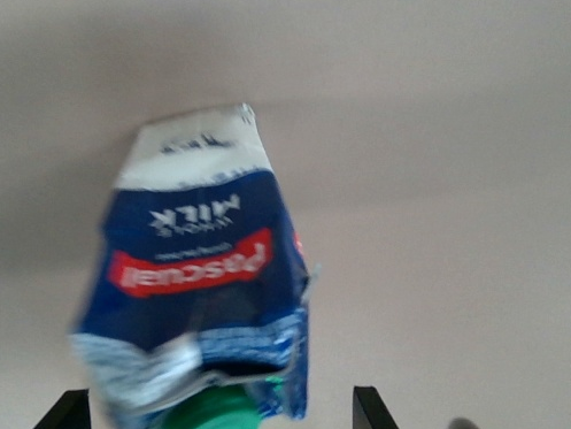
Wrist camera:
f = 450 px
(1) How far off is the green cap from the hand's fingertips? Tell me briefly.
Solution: The green cap is 37mm away.
